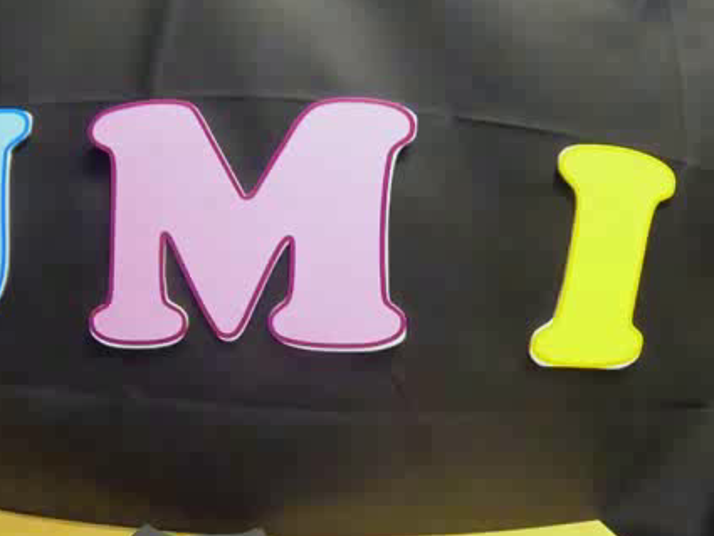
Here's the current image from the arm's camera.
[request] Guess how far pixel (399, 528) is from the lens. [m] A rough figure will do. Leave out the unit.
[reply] 0.70
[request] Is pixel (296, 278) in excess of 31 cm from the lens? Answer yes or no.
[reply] yes
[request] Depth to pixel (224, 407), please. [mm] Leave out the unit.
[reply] 646
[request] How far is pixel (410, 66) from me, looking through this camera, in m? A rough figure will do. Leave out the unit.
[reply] 0.65
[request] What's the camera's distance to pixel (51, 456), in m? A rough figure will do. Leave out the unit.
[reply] 0.62
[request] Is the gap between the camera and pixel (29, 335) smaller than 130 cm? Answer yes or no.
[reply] yes
